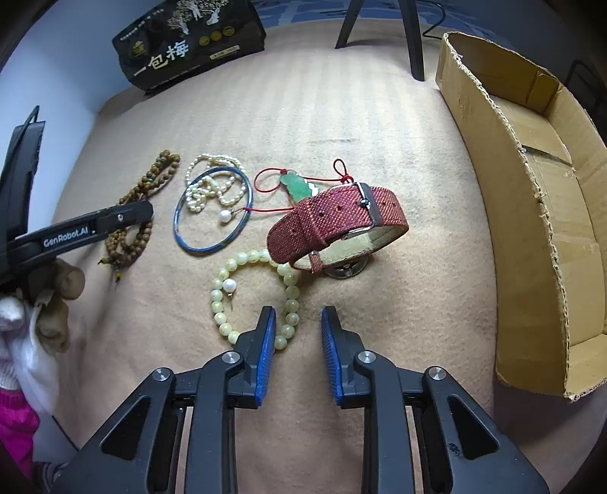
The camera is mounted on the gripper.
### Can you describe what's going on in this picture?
A gripper with blue-padded jaws reaches toward a watch and several pieces of beaded jewelry laid out on a beige cloth, with an open cardboard box to the right.

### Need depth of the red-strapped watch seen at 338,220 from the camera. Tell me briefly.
About 8.1cm from the camera.

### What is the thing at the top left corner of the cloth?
It is a black package with Chinese characters printed on it.

